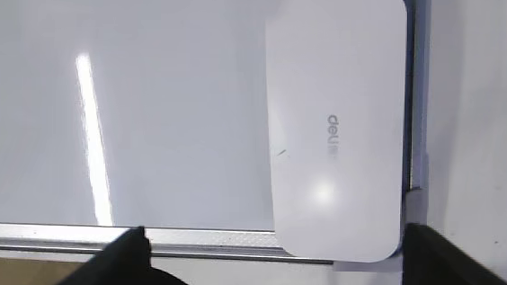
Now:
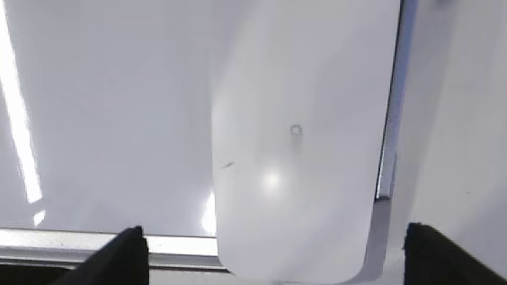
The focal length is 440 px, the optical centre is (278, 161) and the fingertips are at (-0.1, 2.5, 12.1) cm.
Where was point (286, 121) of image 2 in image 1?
[325, 114]
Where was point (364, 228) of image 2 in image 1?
[395, 211]
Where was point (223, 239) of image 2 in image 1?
[281, 223]
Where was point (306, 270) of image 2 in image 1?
[349, 247]
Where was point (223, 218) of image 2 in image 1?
[279, 200]
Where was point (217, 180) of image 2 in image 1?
[273, 166]
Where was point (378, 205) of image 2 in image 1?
[411, 194]
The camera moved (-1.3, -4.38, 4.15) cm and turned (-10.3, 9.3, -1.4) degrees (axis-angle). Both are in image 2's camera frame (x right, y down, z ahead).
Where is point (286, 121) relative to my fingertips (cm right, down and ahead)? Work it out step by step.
Match in image 1: (325, 114)
Lens distortion: small
Corrected for the turn = (325, 114) rotated by (10.3, -9.3, 1.4) degrees = (256, 32)
Parallax in y = 32 - 121 = -89 px
Pixels from centre = 32 - 161 = -129 px
Depth = (focal length * move down - pixels from centre * move ahead) / parallax = (440 * (-4.38) - (-129) * 4.15) / (-89) = (-1927.2 - (-535.35)) / (-89) = -1391.85 / (-89) = 15.6 cm
Right of the camera = (x - centre x) * depth / focal length = (286 - 278) * 15.6 / 440 = 0.3 cm
Down from the camera = (y - centre y) * depth / focal length = (121 - 161) * 15.6 / 440 = -1.4 cm
Offset = (right, down, depth) - fingertips = (0.3, -1.4, 15.6) - (-0.1, 2.5, 12.1) = (0.4, -3.9, 3.5) cm
Between the fingers? no
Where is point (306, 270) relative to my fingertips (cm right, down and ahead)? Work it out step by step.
Match in image 1: (349, 247)
Lens distortion: small
Corrected for the turn = (349, 247) rotated by (10.3, -9.3, 1.4) degrees = (275, 167)
Parallax in y = 167 - 270 = -103 px
Pixels from centre = 167 - 161 = 6 px
Depth = (focal length * move down - pixels from centre * move ahead) / parallax = (440 * (-4.38) - 6 * 4.15) / (-103) = (-1927.2 - 24.9) / (-103) = -1952.1 / (-103) = 19.0 cm
Right of the camera = (x - centre x) * depth / focal length = (306 - 278) * 19.0 / 440 = 1.2 cm
Down from the camera = (y - centre y) * depth / focal length = (270 - 161) * 19.0 / 440 = 4.7 cm
Offset = (right, down, depth) - fingertips = (1.2, 4.7, 19.0) - (-0.1, 2.5, 12.1) = (1.3, 2.2, 6.9) cm
Between the fingers? no
